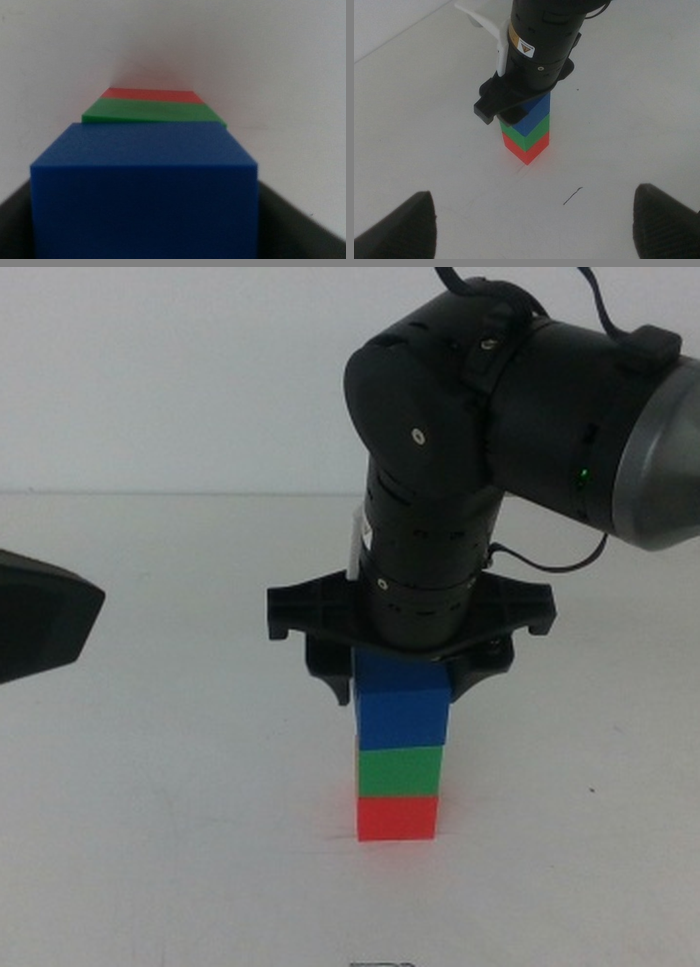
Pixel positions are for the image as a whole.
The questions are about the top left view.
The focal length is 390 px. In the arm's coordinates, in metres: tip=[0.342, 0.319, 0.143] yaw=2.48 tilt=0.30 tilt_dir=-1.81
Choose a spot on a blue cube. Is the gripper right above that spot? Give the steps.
Blue cube: at (141, 198)
Spot straight below the gripper: (142, 206)
Error right in the picture ≈ 0.001 m
Error up in the picture ≈ 0.008 m
Picture right, in the arm's axes = (cos(yaw), sin(yaw)) = (cos(2.48), sin(2.48)) = (-0.789, 0.614)
Picture up, in the arm's axes = (-sin(yaw), cos(yaw)) = (-0.614, -0.789)
Move = error right × picture right + error up × picture up = 0.001 × (-0.789, 0.614) + 0.008 × (-0.614, -0.789) = (-0.006, -0.006) m
Target = tip + move = (0.342, 0.319) + (-0.006, -0.006) = (0.336, 0.313) m
Length of the move = √((-0.006)² + (-0.006)²) = 0.008 m
Lined up (within 0.02 m)? 0.008 < 0.02, so yes
